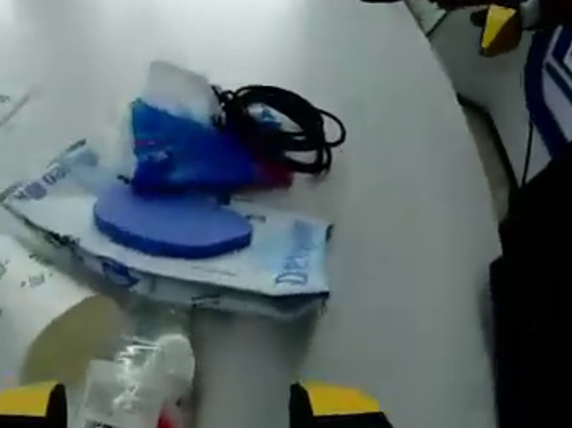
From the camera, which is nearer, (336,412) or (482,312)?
(336,412)

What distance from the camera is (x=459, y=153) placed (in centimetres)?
37.5

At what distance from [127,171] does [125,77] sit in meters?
0.17

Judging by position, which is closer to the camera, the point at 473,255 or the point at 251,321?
the point at 251,321

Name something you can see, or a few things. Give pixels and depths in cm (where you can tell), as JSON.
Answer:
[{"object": "blue-and-white packet", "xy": [279, 256]}, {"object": "paper cup", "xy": [39, 313], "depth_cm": 14.0}, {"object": "black cable coil", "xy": [287, 125]}]

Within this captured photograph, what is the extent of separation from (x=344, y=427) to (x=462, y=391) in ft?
0.67

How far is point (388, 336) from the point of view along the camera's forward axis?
235 mm

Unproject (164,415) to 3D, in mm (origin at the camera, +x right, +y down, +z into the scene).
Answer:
(-55, 102, 143)

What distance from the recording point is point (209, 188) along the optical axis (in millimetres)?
257

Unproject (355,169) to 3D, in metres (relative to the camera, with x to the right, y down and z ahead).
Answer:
(0.067, -0.041, 0.320)

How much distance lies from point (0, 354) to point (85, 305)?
103 millimetres

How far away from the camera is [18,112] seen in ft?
0.97

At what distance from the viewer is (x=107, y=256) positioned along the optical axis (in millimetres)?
187

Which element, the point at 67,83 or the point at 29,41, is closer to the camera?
the point at 67,83

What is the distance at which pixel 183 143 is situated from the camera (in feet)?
0.82

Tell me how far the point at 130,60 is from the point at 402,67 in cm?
38.8

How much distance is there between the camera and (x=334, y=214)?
285 mm

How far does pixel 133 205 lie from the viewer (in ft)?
0.73
